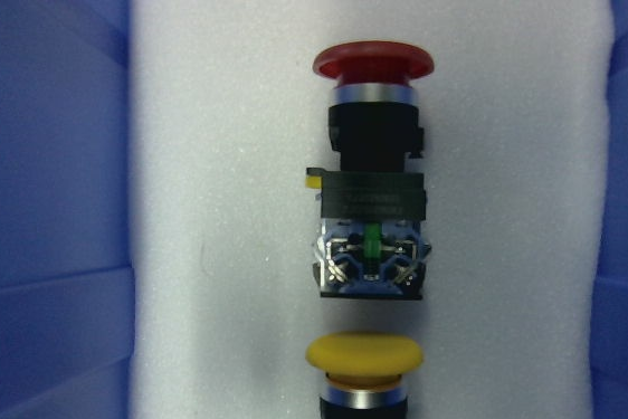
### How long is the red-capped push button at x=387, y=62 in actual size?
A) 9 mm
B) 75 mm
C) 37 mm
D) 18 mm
C

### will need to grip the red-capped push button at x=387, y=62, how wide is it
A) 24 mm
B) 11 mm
B

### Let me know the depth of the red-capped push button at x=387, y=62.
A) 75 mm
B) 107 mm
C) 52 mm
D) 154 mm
D

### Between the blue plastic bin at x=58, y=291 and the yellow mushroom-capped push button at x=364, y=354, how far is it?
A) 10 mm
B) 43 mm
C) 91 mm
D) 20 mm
C

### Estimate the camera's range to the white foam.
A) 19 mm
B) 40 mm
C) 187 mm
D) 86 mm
C

